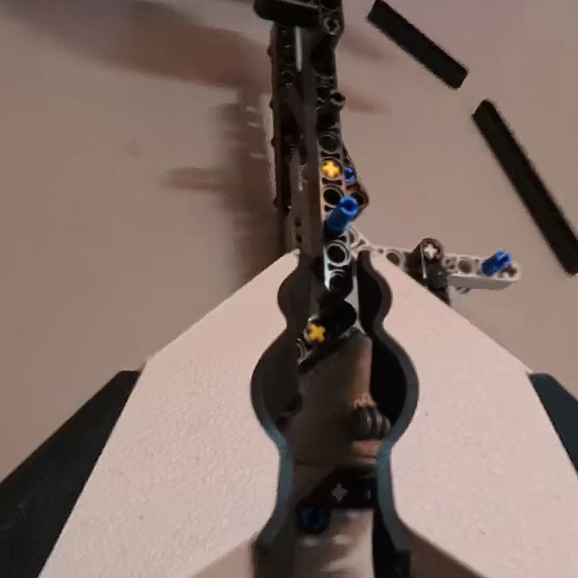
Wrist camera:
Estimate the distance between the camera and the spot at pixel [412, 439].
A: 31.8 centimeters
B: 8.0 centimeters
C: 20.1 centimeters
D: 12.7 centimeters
B
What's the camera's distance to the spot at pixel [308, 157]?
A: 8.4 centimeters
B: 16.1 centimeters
B
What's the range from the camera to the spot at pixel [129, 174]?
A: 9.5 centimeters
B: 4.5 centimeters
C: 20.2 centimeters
C
